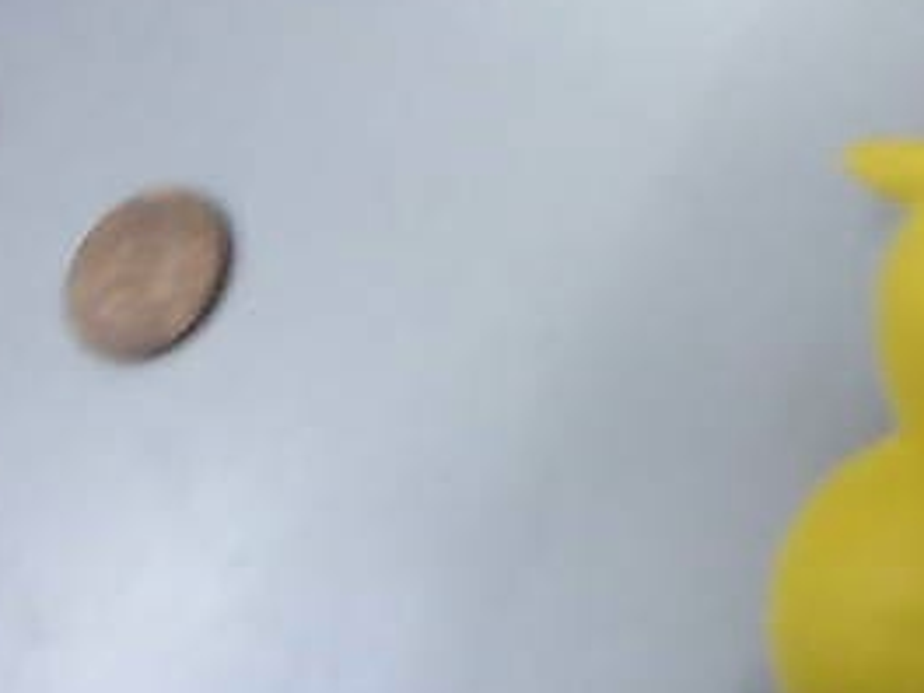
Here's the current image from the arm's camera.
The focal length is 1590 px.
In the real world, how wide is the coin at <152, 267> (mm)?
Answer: 20 millimeters, roughly.
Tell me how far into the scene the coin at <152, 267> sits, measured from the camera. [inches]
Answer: Depth: 6.9 inches.
